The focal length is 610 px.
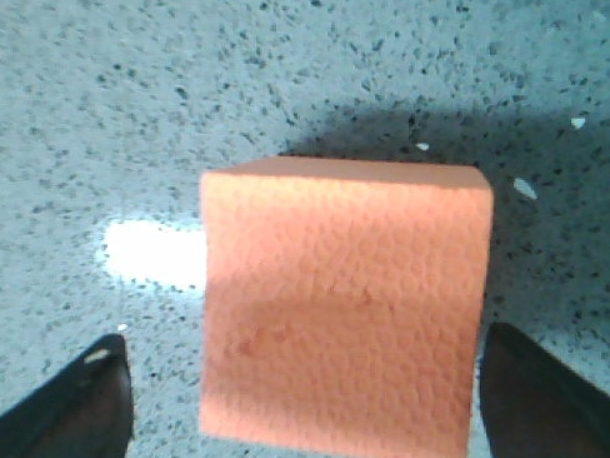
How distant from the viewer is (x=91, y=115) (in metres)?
0.199

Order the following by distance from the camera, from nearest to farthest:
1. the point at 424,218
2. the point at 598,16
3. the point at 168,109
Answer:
the point at 424,218 → the point at 598,16 → the point at 168,109

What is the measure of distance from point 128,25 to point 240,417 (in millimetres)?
125

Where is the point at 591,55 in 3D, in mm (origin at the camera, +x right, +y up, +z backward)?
(77, 47, -166)

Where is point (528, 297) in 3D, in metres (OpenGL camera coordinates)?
(0.065, -0.020, -0.180)

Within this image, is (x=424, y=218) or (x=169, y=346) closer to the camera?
(x=424, y=218)

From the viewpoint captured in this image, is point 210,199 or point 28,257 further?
point 28,257

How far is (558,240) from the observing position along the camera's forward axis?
175 mm

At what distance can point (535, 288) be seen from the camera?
179 millimetres

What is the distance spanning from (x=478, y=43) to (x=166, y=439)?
16.2 cm

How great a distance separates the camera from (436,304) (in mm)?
123

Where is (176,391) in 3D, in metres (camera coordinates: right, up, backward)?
(-0.043, -0.054, -0.209)

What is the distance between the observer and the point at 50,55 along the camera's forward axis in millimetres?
199

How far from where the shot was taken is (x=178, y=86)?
0.629 feet

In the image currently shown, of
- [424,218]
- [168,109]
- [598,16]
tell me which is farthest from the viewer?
[168,109]

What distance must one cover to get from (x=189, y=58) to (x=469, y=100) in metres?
0.085

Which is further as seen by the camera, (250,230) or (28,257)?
(28,257)

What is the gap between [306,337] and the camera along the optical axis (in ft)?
0.428

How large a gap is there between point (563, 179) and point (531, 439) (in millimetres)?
98

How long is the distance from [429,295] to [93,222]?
0.127m

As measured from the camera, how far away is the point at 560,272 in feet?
0.580

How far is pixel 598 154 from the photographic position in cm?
16.9

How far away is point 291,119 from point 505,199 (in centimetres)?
6.7
